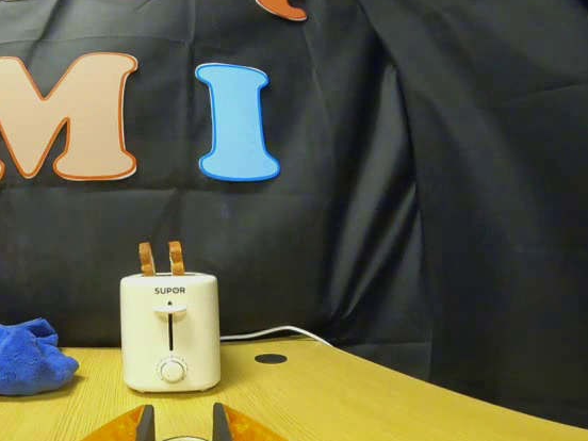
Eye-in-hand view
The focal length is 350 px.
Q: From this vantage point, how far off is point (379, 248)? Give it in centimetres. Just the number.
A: 70.4
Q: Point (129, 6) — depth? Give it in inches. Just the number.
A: 24.5
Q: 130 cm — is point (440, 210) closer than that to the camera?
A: yes
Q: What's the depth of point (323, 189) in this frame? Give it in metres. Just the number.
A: 0.723
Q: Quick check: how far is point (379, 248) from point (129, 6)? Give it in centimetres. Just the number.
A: 86.2
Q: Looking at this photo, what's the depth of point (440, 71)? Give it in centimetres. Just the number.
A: 67.0
